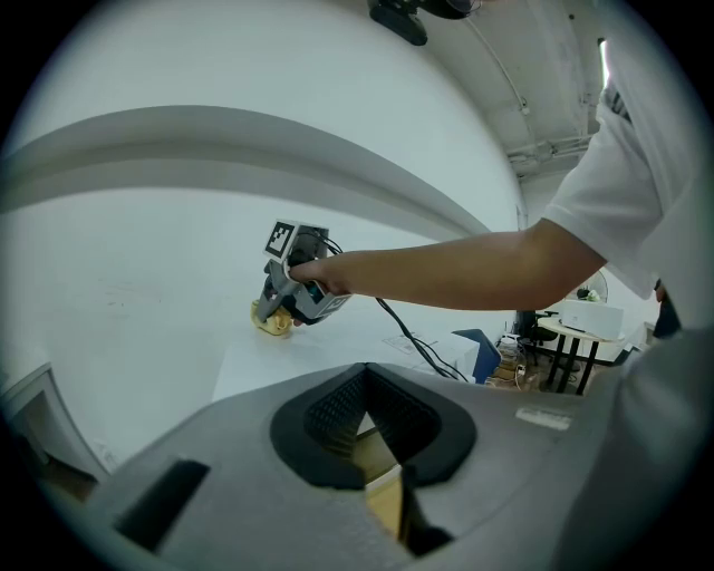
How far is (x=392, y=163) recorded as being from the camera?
0.495 m

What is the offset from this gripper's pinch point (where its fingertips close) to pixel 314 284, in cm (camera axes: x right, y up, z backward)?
(-7.4, 5.3, -12.4)

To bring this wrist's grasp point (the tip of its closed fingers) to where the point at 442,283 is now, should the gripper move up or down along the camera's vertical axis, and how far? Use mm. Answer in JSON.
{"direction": "up", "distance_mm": 54}

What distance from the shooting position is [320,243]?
0.275m

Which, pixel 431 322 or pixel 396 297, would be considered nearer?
pixel 396 297

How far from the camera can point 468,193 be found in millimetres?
796

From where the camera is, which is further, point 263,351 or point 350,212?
point 350,212

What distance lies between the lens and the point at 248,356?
21.4 centimetres

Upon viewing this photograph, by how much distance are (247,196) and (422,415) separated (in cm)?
60.1

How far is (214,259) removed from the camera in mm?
383

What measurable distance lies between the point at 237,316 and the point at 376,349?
0.410 metres

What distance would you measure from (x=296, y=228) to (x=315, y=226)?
0.111 feet

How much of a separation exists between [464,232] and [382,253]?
4.038 ft

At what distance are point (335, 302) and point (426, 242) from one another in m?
0.777

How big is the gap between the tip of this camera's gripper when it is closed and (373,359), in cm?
15.5

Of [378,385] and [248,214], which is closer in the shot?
[378,385]

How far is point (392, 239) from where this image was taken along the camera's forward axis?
0.721 meters

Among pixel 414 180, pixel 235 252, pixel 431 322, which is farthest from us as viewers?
pixel 431 322

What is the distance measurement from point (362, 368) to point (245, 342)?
0.884 ft

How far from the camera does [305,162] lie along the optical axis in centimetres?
49.2

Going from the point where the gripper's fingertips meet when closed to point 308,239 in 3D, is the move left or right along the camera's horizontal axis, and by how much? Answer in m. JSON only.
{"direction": "left", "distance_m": 0.089}

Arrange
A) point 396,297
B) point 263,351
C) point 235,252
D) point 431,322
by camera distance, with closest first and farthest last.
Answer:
point 396,297 < point 263,351 < point 235,252 < point 431,322

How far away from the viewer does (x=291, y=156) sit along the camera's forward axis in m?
0.462

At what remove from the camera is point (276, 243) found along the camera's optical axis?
23.5 centimetres

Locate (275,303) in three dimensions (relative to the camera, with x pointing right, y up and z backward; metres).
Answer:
(-0.142, -0.033, -0.262)

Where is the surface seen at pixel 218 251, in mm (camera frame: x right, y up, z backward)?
(-399, 93, -387)

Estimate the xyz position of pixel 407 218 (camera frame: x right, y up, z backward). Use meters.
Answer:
(0.231, 0.324, -0.772)
